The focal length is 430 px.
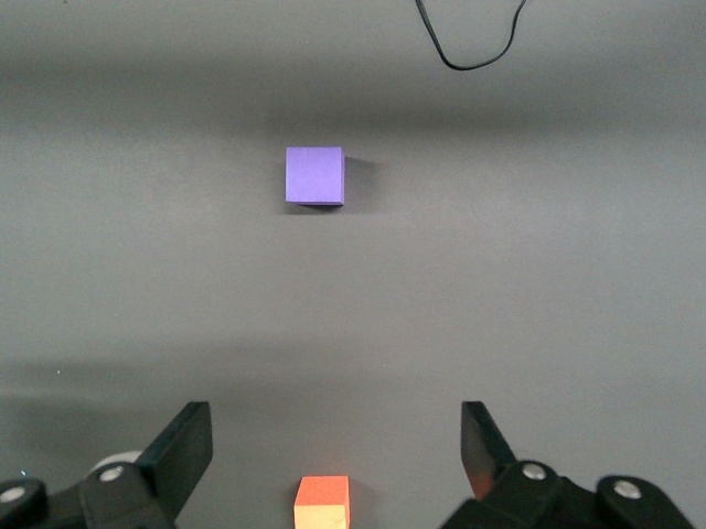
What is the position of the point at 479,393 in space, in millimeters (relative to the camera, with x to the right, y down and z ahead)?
(155, 161, 535)

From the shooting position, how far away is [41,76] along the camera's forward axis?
52.8 centimetres

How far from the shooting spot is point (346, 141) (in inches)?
20.38

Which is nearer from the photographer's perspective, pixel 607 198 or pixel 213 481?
pixel 607 198

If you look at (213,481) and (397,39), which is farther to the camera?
(213,481)

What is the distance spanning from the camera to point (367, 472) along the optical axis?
0.55 meters

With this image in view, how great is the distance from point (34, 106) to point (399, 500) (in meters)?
0.69

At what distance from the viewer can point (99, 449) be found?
1.855 ft

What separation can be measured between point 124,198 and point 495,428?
1.792ft

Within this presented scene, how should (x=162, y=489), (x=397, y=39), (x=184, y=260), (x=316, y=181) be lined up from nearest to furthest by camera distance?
(x=162, y=489) < (x=316, y=181) < (x=397, y=39) < (x=184, y=260)

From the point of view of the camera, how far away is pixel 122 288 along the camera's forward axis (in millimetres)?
546

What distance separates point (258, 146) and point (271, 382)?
0.30 metres

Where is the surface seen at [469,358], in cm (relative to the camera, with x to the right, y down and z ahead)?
(14.2, 11.6, 53.2)

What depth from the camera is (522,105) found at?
0.51 meters

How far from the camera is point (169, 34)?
51.7 cm

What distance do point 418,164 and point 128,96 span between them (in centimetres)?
36.9

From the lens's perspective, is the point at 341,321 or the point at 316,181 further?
the point at 341,321

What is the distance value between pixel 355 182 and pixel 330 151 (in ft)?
0.23

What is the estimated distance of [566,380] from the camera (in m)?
0.53

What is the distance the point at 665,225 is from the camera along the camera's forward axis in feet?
1.67

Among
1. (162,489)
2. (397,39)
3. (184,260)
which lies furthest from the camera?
(184,260)

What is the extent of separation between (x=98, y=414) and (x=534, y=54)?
71.4 cm

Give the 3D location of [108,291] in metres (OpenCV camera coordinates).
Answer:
(-0.319, 0.033, 0.547)
